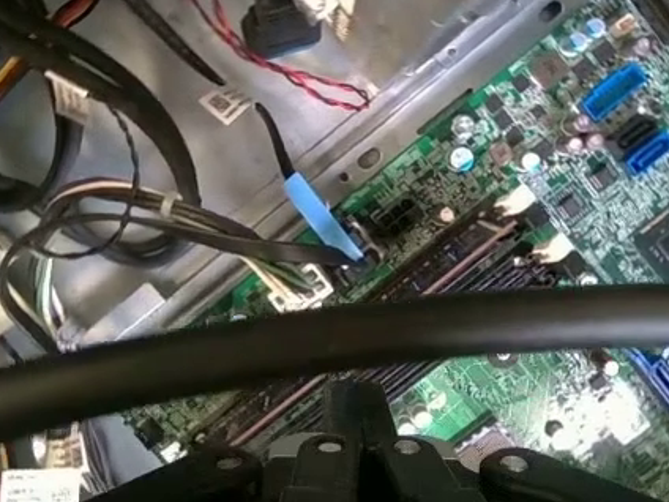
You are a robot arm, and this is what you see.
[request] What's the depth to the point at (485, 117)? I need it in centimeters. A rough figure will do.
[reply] Approximately 22 cm.
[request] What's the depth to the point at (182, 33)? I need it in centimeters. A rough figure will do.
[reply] Approximately 22 cm.
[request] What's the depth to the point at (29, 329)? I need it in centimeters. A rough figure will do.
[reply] Approximately 18 cm.
